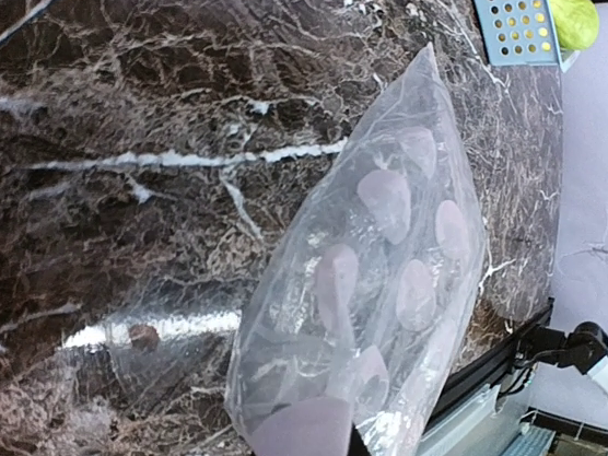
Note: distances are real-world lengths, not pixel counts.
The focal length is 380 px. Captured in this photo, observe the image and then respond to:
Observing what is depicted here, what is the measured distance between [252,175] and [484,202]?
0.927ft

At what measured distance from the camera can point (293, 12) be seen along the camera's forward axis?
0.179m

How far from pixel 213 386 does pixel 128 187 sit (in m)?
0.106

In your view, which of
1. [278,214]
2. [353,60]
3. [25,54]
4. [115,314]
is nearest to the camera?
[25,54]

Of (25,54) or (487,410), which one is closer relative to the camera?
(25,54)

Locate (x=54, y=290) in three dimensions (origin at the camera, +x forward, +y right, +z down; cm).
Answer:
(12.2, -9.7, 2.5)

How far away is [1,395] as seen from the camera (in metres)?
0.107

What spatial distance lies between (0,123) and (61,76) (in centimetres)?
3.0

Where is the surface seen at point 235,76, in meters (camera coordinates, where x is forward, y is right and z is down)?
(0.163, -0.032, -0.071)

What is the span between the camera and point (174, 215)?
0.503ft

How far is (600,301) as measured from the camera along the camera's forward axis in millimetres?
635

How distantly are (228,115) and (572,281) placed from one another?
846 mm

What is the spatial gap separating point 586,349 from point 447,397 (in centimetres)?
30.5

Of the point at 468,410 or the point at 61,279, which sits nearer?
the point at 61,279

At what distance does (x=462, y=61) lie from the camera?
0.305m

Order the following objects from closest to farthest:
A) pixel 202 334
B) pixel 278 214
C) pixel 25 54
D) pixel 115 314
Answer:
pixel 25 54 → pixel 115 314 → pixel 202 334 → pixel 278 214

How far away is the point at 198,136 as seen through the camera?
0.511 feet

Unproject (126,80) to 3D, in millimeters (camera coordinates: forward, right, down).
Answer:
(131, -71, -59)

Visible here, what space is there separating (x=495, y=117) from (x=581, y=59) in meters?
0.571

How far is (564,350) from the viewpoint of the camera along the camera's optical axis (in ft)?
1.611

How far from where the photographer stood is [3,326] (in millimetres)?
108

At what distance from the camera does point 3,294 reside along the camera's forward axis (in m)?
0.108

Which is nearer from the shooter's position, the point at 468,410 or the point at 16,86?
the point at 16,86
